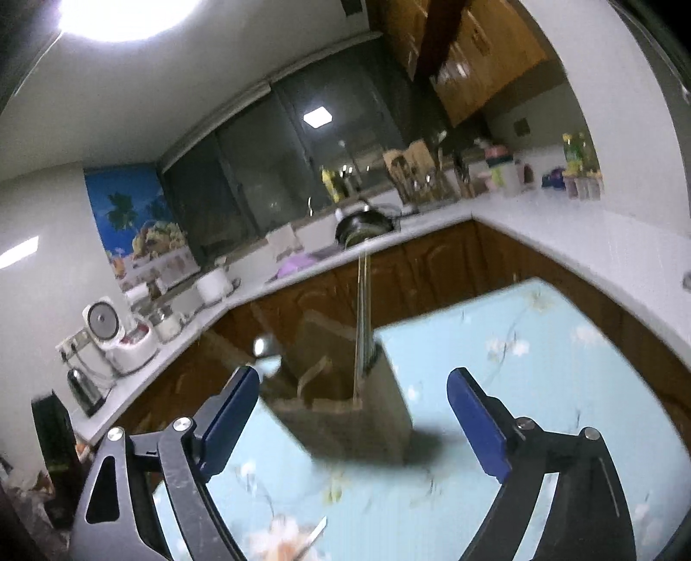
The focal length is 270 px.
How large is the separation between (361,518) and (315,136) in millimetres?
1952

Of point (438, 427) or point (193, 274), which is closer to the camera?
point (438, 427)

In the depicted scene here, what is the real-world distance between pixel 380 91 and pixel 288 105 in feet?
2.18

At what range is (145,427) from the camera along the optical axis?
711 millimetres

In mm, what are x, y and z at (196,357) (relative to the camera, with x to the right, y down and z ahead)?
(-736, 294, 1105)

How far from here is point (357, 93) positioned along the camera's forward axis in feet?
4.74

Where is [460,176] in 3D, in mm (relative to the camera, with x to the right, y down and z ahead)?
(621, -669, 1285)

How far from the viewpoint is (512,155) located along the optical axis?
119.2 centimetres

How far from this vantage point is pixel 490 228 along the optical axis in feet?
2.71

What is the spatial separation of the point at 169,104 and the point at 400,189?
1.64m

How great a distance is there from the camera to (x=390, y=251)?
1.12 metres

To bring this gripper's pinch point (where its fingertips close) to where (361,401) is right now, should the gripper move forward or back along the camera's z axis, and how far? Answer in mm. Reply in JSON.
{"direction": "forward", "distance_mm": 84}

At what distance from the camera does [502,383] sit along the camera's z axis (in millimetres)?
280

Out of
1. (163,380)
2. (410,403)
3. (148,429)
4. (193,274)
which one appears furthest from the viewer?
(193,274)

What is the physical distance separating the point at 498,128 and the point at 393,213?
0.95 m

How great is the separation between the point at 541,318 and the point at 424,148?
126.8 centimetres

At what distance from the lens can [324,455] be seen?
11.17 inches

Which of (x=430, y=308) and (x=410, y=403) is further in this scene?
(x=430, y=308)

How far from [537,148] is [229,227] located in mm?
2120

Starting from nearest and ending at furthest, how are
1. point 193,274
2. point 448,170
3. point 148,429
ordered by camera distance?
point 148,429 → point 448,170 → point 193,274

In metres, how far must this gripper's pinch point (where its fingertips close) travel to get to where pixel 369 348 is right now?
0.12

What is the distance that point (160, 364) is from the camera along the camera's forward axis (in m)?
0.89

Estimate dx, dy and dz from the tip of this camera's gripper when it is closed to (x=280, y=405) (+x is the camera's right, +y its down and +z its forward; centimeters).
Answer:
(-7.4, 8.0, 13.0)

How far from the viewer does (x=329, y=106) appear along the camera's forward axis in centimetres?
150.5

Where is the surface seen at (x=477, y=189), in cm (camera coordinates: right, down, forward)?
(72.0, -60.0, 129.1)

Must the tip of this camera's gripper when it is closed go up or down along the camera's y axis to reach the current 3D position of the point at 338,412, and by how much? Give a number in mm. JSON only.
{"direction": "down", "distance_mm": 69}
